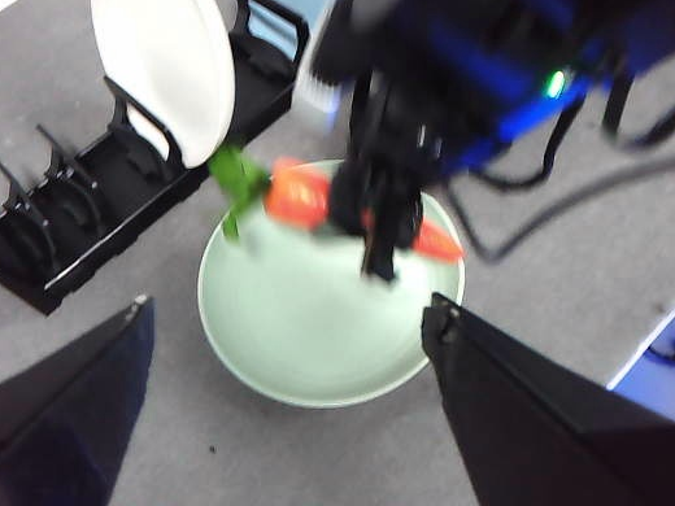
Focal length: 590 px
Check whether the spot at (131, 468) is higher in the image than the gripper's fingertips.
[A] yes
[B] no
B

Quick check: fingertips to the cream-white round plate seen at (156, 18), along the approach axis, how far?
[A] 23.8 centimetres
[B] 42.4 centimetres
B

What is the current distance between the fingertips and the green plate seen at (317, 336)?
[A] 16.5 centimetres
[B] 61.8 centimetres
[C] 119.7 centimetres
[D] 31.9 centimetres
D

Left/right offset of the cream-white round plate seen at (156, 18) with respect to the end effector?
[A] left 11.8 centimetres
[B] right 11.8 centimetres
A

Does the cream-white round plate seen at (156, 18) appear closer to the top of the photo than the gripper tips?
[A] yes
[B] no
A

